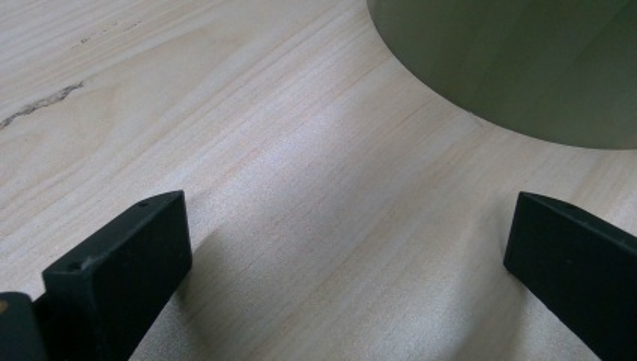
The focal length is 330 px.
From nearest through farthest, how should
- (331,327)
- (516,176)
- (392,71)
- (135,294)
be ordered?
(135,294), (331,327), (516,176), (392,71)

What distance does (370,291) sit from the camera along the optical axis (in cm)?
9.4

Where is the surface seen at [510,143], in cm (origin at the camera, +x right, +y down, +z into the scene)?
(7.0, -1.3, 11.7)

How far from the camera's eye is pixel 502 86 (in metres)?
0.107

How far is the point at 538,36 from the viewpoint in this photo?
89 millimetres

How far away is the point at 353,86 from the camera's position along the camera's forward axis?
0.128 meters

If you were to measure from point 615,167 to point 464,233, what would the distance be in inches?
2.44

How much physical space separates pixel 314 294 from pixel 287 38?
0.346ft

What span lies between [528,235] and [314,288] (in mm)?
57

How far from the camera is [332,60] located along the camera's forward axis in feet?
0.441

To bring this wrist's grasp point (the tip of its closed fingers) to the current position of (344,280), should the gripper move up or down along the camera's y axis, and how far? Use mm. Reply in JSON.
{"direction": "down", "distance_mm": 23}

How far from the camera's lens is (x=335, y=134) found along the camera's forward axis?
11.8 centimetres

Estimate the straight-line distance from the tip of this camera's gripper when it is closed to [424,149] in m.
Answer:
0.033

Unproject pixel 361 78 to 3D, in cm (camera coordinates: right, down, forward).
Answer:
(1.8, -4.0, 13.0)

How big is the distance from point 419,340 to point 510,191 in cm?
5.8

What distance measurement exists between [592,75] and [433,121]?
46mm

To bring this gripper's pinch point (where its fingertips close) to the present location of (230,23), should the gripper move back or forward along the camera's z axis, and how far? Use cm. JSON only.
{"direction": "forward", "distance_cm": 3.2}

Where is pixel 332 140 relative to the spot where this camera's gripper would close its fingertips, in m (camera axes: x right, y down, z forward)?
(-0.005, -0.021, 0.004)

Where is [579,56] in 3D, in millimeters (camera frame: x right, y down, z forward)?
(72, -34, 88)

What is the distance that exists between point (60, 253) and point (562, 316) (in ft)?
0.443

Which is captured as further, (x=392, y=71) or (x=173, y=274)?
(x=392, y=71)

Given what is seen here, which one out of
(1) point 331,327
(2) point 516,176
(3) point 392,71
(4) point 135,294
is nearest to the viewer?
(4) point 135,294

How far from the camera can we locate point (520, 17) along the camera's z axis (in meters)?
0.088

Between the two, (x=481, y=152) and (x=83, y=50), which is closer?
(x=481, y=152)

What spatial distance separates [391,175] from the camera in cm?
11.1

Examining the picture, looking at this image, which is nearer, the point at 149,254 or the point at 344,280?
the point at 149,254

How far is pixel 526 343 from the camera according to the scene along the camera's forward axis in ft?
0.289
